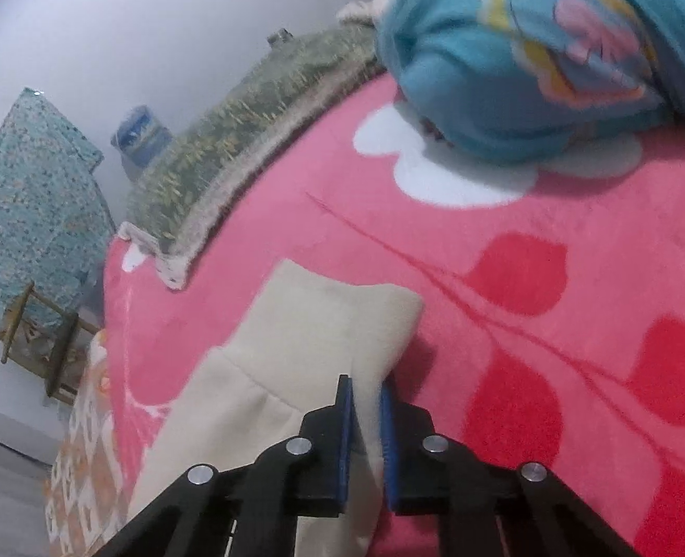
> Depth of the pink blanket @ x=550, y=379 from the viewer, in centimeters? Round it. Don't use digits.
Ten centimetres.
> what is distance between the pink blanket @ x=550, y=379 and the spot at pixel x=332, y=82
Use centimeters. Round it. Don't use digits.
Forty-one centimetres.
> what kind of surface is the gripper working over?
It's over a soft pink and red blanket with a leaf and flower print, seemingly spread on a bed.
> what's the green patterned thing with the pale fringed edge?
It looks like a pillow or cushion.
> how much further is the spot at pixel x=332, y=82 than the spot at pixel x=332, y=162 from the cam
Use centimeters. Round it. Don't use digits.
Ten centimetres.
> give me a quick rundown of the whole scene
A black gripper is closed on or right at a cream-colored cloth lying on a pink blanket with red leaves and white flowers. A green patterned cushion and a bunched blue fabric item with a colorful print are further back. On the left there's a pale wall, some hanging patterned fabric and part of a wooden piece of furniture.
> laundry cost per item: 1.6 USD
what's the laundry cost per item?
1.6 USD
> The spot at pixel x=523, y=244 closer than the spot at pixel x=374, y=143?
Yes.
